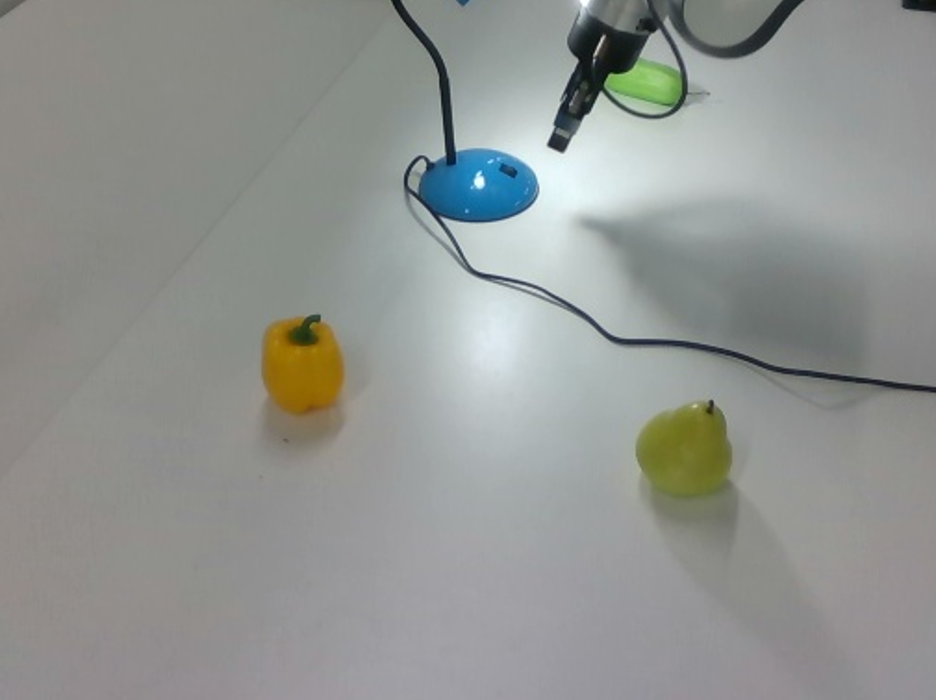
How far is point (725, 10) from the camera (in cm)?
94.3
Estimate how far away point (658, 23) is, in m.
1.096
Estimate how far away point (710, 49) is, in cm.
97.7
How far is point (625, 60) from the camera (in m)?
1.123
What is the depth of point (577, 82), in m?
1.140
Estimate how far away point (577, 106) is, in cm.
114.1
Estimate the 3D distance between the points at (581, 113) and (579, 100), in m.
0.014
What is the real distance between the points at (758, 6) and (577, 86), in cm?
24.2
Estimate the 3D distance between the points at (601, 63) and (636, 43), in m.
0.039
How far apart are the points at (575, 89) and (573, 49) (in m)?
0.041
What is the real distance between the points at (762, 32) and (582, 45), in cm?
21.4
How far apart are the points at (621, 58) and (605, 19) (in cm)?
5.0
